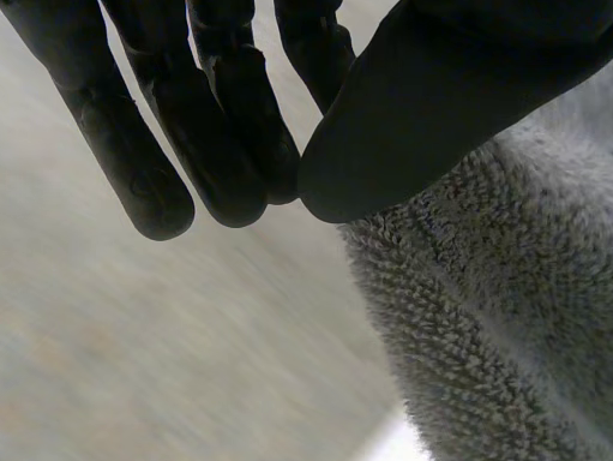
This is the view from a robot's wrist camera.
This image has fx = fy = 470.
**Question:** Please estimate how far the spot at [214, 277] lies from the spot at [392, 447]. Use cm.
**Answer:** about 35.7 centimeters

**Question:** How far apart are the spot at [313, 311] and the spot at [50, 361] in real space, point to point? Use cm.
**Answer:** about 38.3 centimeters

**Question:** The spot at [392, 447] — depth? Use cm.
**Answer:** about 67.5 centimeters

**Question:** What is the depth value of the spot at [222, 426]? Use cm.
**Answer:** about 67.8 centimeters

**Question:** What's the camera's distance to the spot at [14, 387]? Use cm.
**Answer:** about 61.3 centimeters

